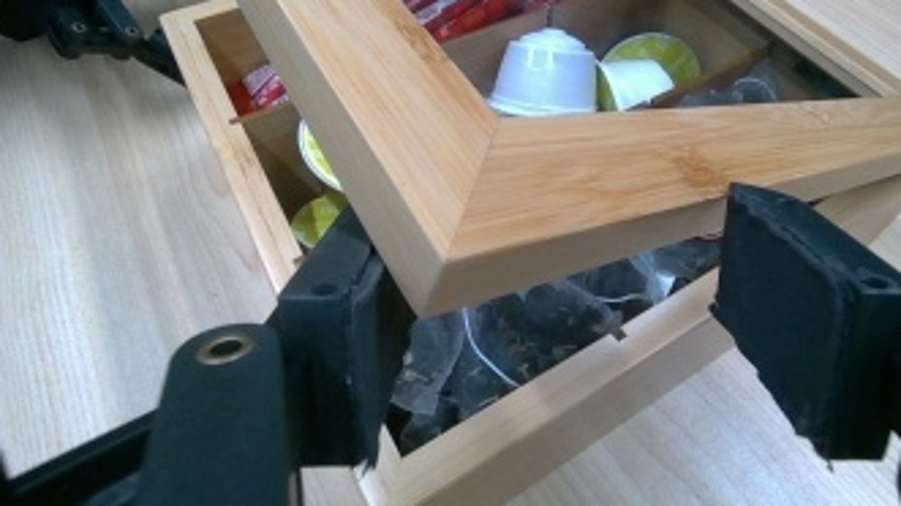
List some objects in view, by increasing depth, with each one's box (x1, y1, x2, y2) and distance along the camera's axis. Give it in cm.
1. clear plastic packet: [397, 397, 457, 454], 16.8 cm
2. clear plastic packet: [449, 280, 621, 419], 17.6 cm
3. clear plastic packet: [392, 313, 465, 416], 17.7 cm
4. clear plastic packet: [569, 253, 670, 313], 20.5 cm
5. clear plastic packet: [648, 237, 721, 294], 21.1 cm
6. clear plastic packet: [678, 60, 779, 106], 23.3 cm

